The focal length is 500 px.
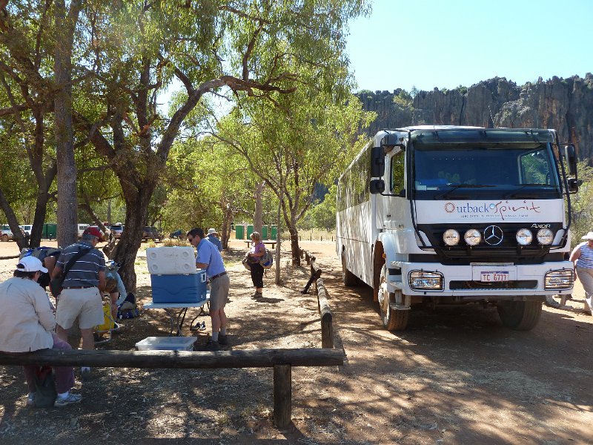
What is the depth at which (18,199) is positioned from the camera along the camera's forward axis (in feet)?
48.7

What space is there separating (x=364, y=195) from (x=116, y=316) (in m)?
5.41

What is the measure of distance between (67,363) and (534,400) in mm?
4572

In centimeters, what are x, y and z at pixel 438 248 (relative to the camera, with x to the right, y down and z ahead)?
(194, 36, 681)

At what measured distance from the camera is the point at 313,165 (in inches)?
812

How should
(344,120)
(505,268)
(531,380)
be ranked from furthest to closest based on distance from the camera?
1. (344,120)
2. (505,268)
3. (531,380)

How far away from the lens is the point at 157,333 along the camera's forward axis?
328 inches

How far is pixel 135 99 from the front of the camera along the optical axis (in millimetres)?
10508

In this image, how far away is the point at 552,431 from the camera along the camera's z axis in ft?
14.1

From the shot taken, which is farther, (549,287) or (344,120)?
(344,120)

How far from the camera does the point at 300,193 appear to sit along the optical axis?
72.8 feet

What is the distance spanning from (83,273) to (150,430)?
219 centimetres

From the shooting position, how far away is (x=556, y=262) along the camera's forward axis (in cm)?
693

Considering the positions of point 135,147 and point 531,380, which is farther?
point 135,147

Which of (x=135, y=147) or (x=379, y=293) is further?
(x=135, y=147)

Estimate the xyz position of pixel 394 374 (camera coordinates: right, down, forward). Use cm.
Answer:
(119, 184, 605)

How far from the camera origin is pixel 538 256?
6902 mm

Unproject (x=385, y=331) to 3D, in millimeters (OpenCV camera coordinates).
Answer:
(1508, 1846, 8430)

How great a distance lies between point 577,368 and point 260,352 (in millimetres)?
4291

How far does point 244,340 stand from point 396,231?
9.59 feet

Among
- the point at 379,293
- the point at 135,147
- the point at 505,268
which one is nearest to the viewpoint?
the point at 505,268

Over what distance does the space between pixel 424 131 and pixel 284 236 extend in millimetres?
55351

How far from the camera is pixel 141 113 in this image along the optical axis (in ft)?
35.3
